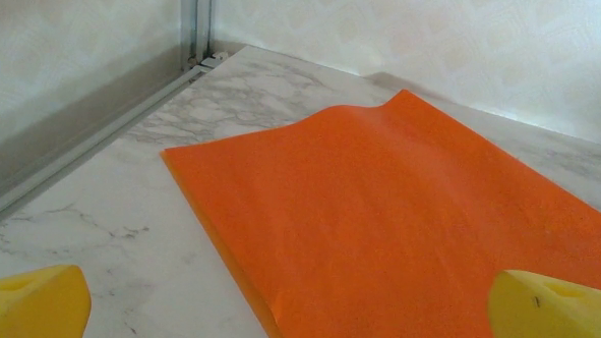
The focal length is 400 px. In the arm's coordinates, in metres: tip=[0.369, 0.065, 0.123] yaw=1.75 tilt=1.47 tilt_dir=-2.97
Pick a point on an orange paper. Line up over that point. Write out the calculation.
Orange paper: at (398, 229)
Where the gripper would land: below the image
Gap right in the image ≈ 0.093 m
Gap up in the image ≈ 0.143 m
Image right, in the arm's axes = (cos(yaw), sin(yaw)) = (cos(1.75), sin(1.75)) = (-0.178, 0.984)
Image up, in the arm's axes = (-sin(yaw), cos(yaw)) = (-0.984, -0.178)
Move = gap right × image right + gap up × image up = 0.093 × (-0.178, 0.984) + 0.143 × (-0.984, -0.178) = (-0.157, 0.066) m
Goal = tip + move = (0.369, 0.065) + (-0.157, 0.066) = (0.212, 0.131) m
Distance to move = √((-0.157)² + 0.066²) = 0.170 m
Lined up already (within 0.02 m)? 0.170 ≥ 0.02, so no
